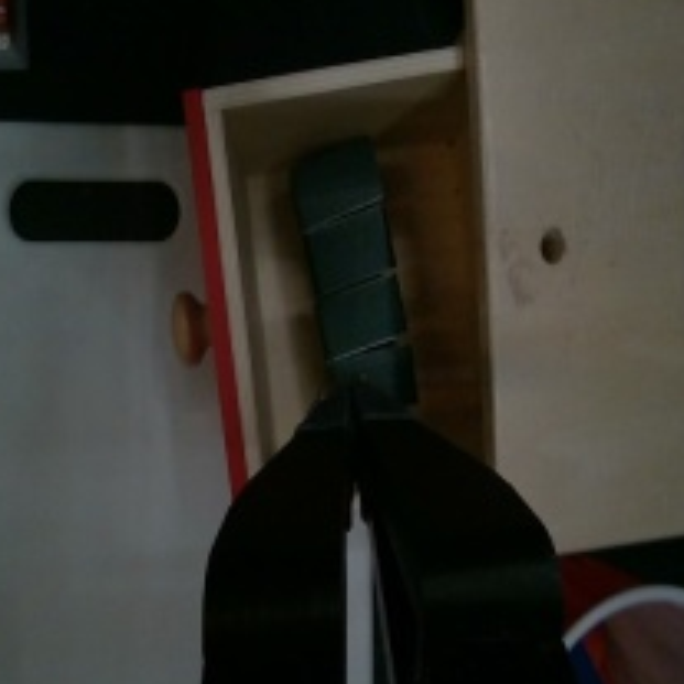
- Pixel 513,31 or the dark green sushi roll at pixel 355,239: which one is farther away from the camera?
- The farther one is the dark green sushi roll at pixel 355,239.
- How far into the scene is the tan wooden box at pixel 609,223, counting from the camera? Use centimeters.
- Looks like 18.0 cm.
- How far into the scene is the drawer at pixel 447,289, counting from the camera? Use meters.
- Its depth is about 0.277 m.
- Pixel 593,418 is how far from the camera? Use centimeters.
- 18.0 cm.
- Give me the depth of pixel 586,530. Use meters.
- 0.180 m or so.
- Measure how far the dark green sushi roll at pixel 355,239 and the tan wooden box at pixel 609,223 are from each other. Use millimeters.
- I get 99 mm.
